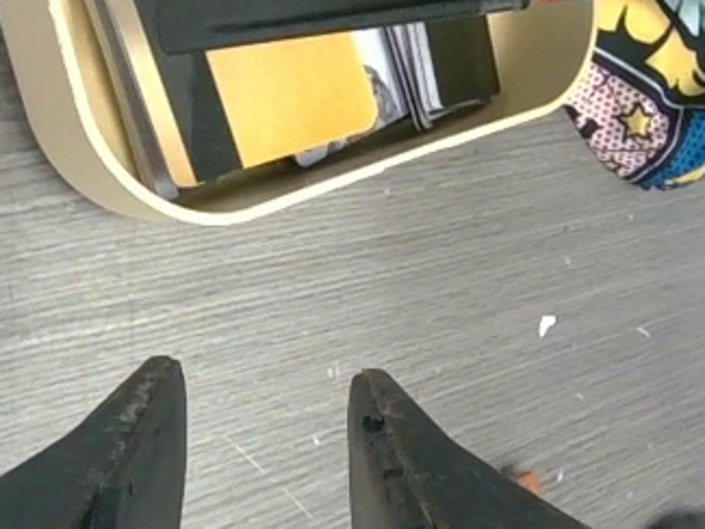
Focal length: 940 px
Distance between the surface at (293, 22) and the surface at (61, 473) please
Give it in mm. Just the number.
140
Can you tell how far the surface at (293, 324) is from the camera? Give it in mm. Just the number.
296
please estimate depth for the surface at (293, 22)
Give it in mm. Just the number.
209
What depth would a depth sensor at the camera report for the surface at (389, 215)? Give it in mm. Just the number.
318
